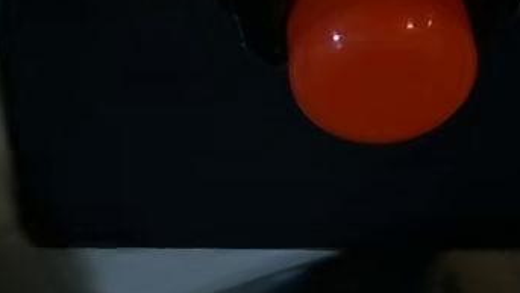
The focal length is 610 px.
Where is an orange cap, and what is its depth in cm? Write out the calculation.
Pixel: (379, 34)
Edge pixels: (294, 4), (463, 4)
Span in the image = 463 - 294 = 169 px
True span ≈ 2.2 cm
Depth = focal length * true span / span in the image = 610 * 2.2 / 169 = 7.9 cm
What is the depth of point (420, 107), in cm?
7.9
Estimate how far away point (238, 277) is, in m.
0.792
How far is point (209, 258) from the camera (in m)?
0.796
